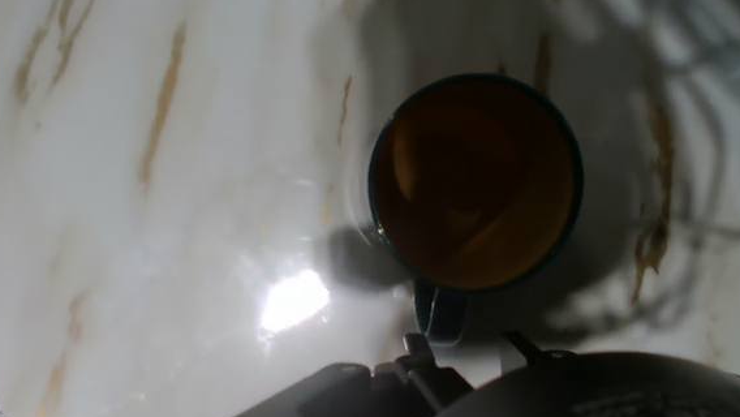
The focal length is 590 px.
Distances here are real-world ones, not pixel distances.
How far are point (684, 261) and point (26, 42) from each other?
37.6 cm

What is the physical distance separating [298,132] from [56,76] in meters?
0.130

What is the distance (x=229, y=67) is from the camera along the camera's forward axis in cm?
31.6

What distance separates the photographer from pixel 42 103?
31.1 cm

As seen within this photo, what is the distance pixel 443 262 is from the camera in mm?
306

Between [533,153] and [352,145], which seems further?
[352,145]

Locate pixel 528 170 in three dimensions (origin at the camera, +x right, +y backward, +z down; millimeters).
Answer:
(74, -277, -18)

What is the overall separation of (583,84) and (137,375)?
28.9 centimetres

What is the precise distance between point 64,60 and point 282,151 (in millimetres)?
123

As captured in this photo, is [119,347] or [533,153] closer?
[533,153]

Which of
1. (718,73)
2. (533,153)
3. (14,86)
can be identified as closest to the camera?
(533,153)

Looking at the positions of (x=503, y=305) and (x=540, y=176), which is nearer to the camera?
(x=540, y=176)

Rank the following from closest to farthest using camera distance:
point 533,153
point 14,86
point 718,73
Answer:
point 533,153 → point 14,86 → point 718,73

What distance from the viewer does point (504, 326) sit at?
326mm

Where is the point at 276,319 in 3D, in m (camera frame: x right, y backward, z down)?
(-0.050, -0.318, 0.060)

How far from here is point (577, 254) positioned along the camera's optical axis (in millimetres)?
328

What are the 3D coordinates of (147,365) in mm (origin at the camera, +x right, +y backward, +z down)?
(-119, -315, 84)

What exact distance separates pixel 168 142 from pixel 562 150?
20.1 centimetres

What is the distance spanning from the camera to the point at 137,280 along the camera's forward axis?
0.314 m

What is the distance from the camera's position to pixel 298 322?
31.9 cm

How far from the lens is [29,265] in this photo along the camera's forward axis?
311 millimetres

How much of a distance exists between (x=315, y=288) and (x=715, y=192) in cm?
22.9

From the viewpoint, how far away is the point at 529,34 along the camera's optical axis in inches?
12.82
